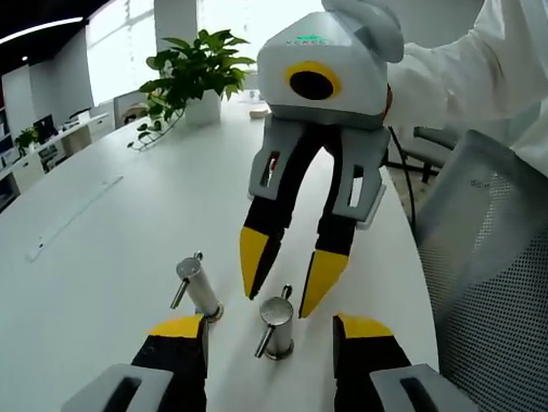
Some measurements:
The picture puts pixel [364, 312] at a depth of 0.184 m.
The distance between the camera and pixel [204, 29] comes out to 0.599 m.
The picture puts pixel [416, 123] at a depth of 0.173 m.
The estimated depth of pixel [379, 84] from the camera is 0.098 m.
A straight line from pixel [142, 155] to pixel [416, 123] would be 0.620 m long.
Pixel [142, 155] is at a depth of 0.548 m.
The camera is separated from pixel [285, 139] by 0.153 m.
